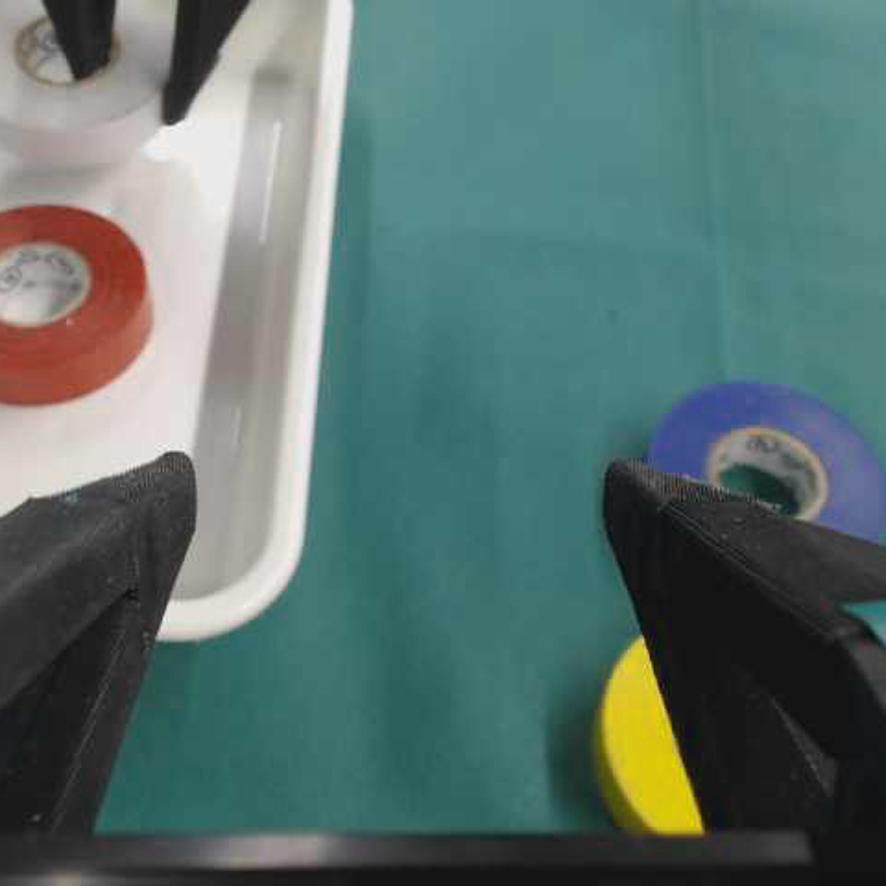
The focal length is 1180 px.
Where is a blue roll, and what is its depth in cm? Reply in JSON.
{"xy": [772, 429], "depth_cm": 37.9}
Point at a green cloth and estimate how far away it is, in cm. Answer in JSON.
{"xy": [617, 203], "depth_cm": 45.5}
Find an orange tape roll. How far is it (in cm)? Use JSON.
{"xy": [34, 294], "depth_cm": 41.1}
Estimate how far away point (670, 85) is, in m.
0.49
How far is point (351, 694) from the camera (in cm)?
34.1
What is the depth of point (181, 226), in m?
0.44
